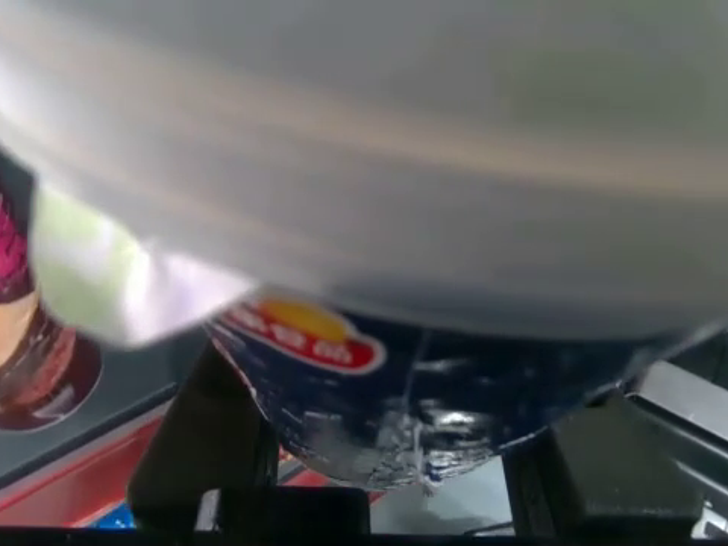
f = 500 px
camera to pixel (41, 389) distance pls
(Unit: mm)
That's 210 mm.

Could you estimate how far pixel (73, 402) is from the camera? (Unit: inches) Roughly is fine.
Around 9 in.

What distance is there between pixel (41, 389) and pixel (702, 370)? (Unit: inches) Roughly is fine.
approx 20 in

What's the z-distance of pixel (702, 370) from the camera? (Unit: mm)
Estimated at 452 mm.

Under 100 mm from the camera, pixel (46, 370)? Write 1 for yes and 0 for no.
0

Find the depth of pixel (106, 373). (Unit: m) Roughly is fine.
About 0.24 m.

